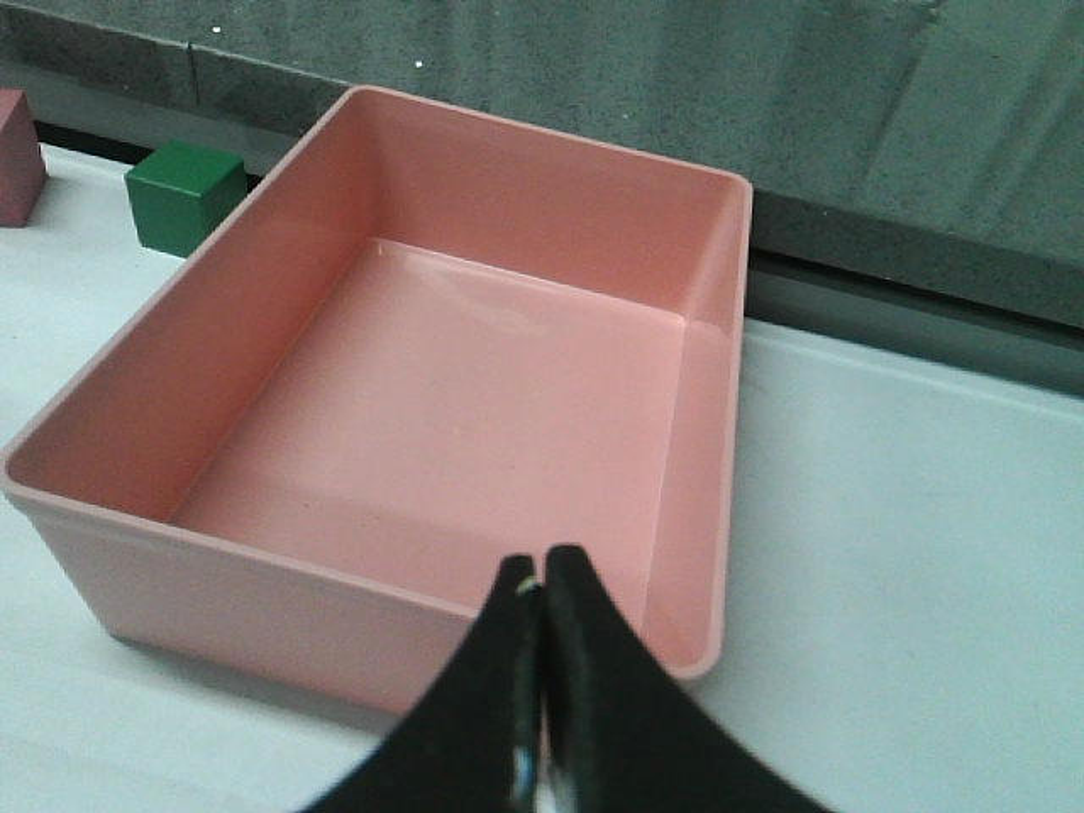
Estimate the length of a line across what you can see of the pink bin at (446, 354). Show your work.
Physical span: about 23.8 cm
Opposite edges: (119, 335), (728, 482)
Span in the image = sqrt((728 - 119)^2 + (482 - 335)^2) = 626 px
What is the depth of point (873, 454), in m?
0.48
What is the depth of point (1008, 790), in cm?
34.9
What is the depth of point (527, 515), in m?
0.41
